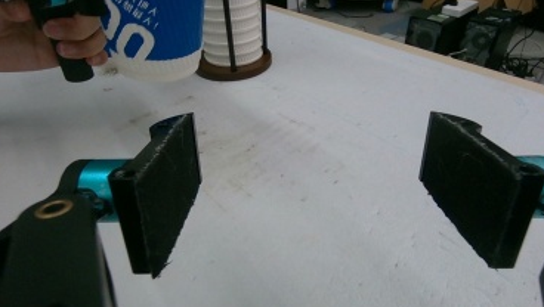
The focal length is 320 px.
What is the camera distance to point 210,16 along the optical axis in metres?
0.377

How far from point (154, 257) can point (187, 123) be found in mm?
42

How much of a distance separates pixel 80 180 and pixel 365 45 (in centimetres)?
47.2

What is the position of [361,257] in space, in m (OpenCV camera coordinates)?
(0.058, 0.067, 0.205)

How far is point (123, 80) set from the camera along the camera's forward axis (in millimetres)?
421

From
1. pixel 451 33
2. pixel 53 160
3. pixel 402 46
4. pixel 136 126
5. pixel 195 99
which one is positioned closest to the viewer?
pixel 53 160

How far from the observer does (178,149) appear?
3.69 inches

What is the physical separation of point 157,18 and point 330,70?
0.276 meters

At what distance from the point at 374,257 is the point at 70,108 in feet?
1.176

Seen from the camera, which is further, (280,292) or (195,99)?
(195,99)

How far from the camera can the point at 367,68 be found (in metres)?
0.417

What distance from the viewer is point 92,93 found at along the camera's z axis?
396 mm

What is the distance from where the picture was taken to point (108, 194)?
0.262 feet

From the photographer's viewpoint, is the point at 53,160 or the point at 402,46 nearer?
the point at 53,160

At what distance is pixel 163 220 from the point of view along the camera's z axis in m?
0.083

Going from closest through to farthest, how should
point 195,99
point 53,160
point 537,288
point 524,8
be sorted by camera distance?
point 537,288
point 53,160
point 195,99
point 524,8

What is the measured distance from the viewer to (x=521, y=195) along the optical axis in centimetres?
6.8

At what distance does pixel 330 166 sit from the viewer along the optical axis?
0.274 m

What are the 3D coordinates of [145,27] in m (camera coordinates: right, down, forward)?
(-0.073, -0.073, 0.187)

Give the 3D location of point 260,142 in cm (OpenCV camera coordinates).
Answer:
(-1.0, -1.1, 30.4)

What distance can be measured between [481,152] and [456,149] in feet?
0.036

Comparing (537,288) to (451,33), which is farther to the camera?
(451,33)

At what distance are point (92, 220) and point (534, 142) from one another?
0.355m
